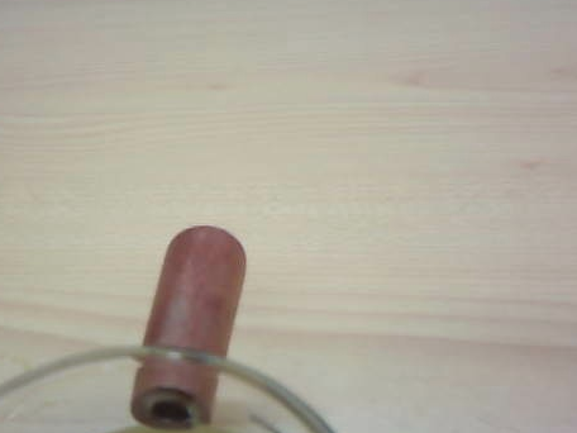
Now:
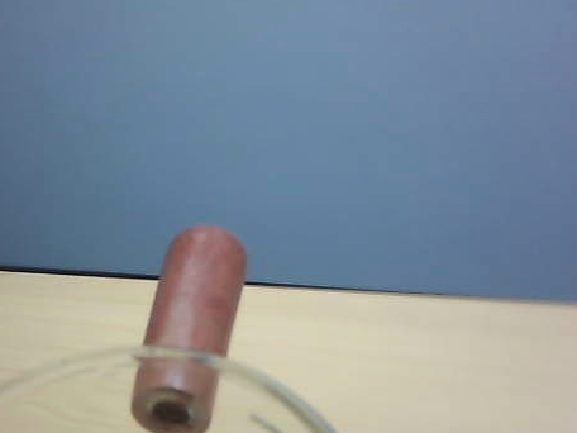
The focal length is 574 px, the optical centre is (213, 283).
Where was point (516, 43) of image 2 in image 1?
out of view
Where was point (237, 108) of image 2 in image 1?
out of view
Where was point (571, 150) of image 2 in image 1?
out of view
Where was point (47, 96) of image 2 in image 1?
out of view
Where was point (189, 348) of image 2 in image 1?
moved
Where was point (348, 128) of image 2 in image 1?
out of view
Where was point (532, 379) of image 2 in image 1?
[341, 23]
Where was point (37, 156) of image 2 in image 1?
out of view
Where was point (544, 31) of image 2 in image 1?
out of view
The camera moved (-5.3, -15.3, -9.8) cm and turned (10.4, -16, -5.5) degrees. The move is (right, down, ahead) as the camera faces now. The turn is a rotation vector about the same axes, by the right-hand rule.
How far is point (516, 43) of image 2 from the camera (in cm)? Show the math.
In image 1: out of view, so can't triangulate
Estimated depth ≈ 130.7 cm
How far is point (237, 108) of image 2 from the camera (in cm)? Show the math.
In image 1: out of view, so can't triangulate
Estimated depth ≈ 161.6 cm
